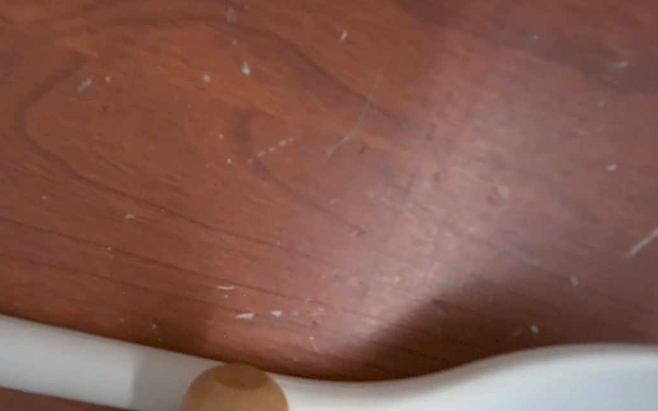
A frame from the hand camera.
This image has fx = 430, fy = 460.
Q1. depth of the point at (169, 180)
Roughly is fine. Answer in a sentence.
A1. Relative to the camera, the point at (169, 180) sits at a depth of 103 millimeters.

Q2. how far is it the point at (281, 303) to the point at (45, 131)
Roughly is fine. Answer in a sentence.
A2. The distance from the point at (281, 303) to the point at (45, 131) is 72 millimeters.

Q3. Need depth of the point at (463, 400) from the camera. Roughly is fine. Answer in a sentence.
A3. Measured from the camera, the point at (463, 400) is 116 millimeters away.

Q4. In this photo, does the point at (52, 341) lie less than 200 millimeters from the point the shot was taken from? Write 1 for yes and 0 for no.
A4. 1

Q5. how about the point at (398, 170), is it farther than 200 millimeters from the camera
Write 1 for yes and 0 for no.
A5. 0

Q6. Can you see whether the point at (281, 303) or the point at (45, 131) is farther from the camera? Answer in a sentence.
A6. Comparing the point at (281, 303) with the point at (45, 131), the object at greater depth is the point at (281, 303).

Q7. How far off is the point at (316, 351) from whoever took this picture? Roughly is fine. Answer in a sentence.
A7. By my estimate, the point at (316, 351) is 118 millimeters from the camera.

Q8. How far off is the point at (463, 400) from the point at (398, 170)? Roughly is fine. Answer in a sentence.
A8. Going straight from the point at (398, 170) to the point at (463, 400) covers 57 millimeters.

